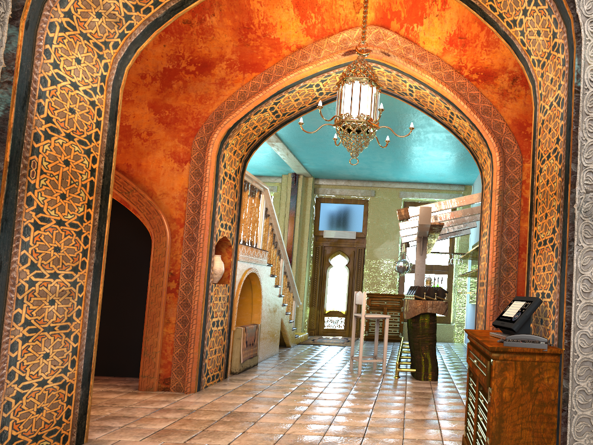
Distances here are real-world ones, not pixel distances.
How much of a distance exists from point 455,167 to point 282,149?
4115 mm

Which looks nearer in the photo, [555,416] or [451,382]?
[555,416]

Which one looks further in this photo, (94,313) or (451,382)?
(451,382)

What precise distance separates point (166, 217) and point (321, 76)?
2.70 meters

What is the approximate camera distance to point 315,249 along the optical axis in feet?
47.6

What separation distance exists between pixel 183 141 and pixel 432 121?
4.32 m

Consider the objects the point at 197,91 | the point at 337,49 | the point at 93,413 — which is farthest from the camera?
the point at 197,91

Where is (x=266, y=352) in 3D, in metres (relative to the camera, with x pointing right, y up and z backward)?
(-0.50, -2.42, -9.58)

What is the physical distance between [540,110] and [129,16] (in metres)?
3.42

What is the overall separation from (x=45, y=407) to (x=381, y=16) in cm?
536

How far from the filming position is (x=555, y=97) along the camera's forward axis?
3.40 metres

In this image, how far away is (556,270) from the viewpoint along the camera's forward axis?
10.0 feet

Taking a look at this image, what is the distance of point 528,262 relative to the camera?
3.84 m

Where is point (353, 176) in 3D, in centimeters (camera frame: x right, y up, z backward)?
(152, 126, -1396)

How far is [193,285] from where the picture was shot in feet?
22.0

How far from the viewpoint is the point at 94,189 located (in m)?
4.59

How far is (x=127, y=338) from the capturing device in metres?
7.70

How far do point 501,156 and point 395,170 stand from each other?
6750mm

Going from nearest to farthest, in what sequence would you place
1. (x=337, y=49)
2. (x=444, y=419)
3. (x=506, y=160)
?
(x=444, y=419) < (x=506, y=160) < (x=337, y=49)

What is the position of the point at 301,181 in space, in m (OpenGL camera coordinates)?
(0.13, 1.11, -14.17)

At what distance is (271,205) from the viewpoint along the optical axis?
9556 millimetres

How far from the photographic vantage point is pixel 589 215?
9.06ft

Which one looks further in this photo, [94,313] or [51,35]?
[94,313]
